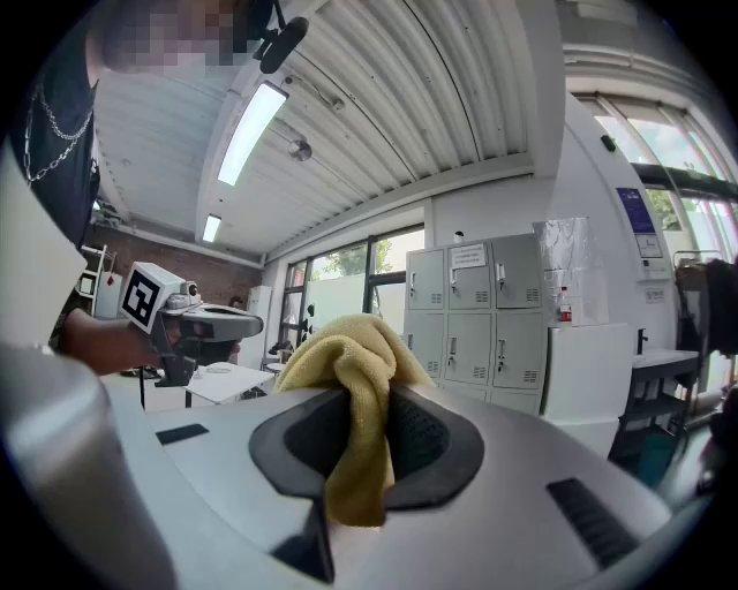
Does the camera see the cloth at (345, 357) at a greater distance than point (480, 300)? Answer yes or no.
no
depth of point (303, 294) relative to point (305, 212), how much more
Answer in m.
about 0.9 m
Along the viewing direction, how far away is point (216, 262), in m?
about 3.6 m
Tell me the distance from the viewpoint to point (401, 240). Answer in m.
about 2.4 m
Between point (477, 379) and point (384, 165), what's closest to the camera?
point (477, 379)
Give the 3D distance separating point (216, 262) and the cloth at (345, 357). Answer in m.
about 5.4 m
